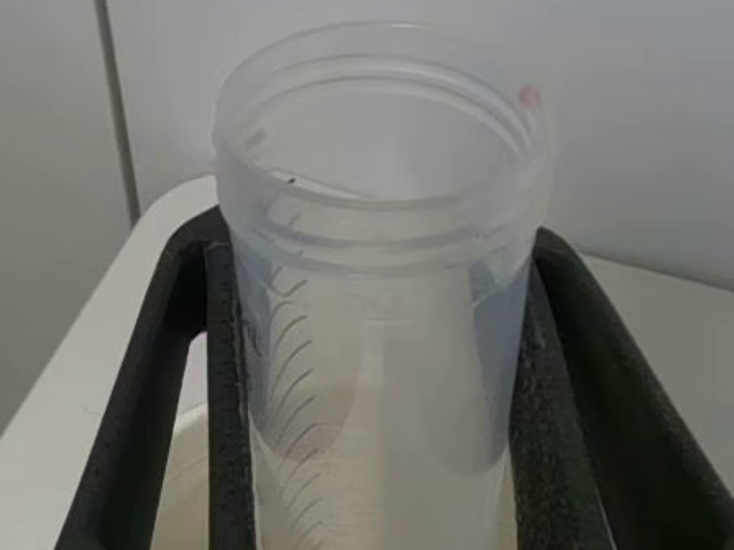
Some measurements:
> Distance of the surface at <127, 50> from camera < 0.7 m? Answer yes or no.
Yes
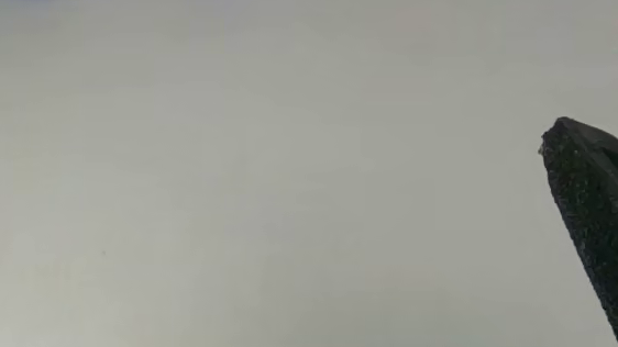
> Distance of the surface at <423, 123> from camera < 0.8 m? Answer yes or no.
Yes
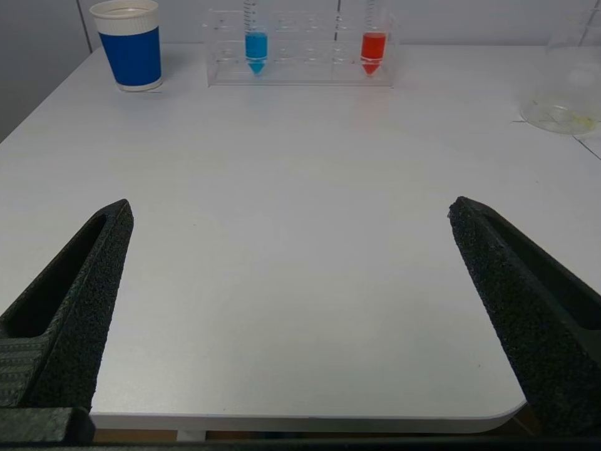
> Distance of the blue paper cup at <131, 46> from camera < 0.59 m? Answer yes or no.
Yes
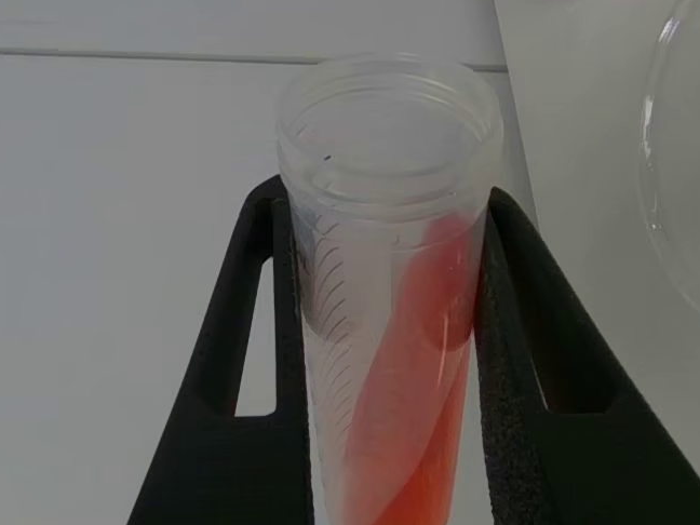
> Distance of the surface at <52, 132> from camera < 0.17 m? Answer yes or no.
No
